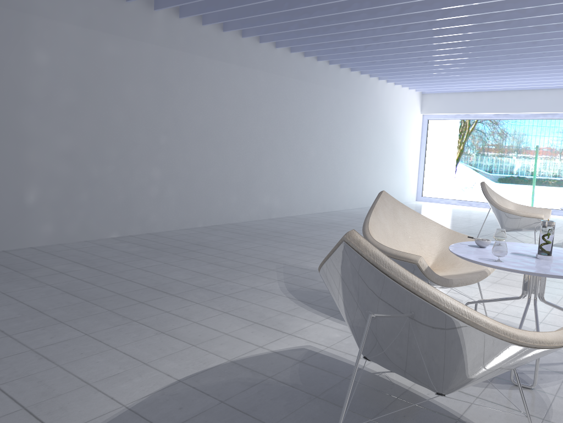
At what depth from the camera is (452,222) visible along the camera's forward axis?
25.8ft

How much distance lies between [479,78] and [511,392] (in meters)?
7.97

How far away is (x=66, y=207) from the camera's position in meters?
4.79

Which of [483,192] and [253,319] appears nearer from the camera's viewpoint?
[253,319]

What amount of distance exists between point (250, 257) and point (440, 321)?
322 cm

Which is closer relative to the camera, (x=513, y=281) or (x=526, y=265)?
(x=526, y=265)

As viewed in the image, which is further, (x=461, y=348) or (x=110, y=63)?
(x=110, y=63)

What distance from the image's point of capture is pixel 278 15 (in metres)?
5.58

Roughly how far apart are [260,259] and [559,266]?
2707 mm

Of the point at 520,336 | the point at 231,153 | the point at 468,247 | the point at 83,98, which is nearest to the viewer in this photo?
the point at 520,336

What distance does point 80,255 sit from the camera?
4301 mm

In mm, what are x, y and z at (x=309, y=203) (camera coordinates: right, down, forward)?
(468, -132, 8055)

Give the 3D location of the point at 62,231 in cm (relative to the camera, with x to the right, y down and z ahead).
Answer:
(-215, 19, 478)

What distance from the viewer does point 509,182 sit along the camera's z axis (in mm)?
11698

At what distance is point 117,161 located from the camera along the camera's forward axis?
518 cm

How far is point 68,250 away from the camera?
450cm

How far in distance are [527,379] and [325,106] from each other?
6370 mm

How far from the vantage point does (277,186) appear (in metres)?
7.33

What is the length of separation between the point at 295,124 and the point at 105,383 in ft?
19.5

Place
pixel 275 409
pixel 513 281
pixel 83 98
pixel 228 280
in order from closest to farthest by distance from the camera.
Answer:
pixel 275 409 → pixel 228 280 → pixel 513 281 → pixel 83 98

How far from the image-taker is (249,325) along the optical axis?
2778 mm

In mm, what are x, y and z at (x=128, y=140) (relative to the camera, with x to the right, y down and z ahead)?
(-1643, -767, 5251)

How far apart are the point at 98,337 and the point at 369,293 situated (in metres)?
1.60
